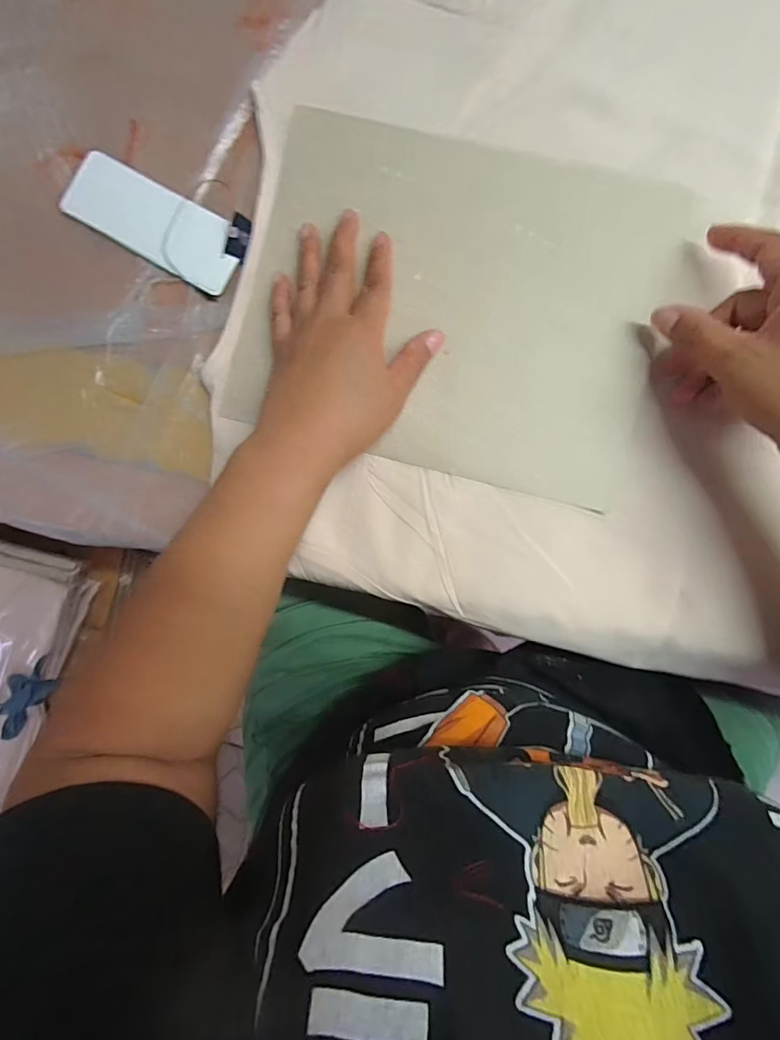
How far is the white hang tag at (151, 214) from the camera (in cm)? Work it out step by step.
Edges: (73, 175), (236, 268)
Real size: about 12.1 cm
Apparent size = sqrt((236 - 73)^2 + (268 - 175)^2) = 188 px
Focal length: about 480 px
Distance = focal length * real size / apparent size = 480 * 12.1 / 188 = 30.9 cm
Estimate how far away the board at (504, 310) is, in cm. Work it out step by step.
Edges: (255, 269), (644, 365)
Real size: about 25.0 cm
Apparent size = sqrt((644 - 255)^2 + (365 - 269)^2) = 401 px
Distance = focal length * real size / apparent size = 480 * 25.0 / 401 = 29.9 cm
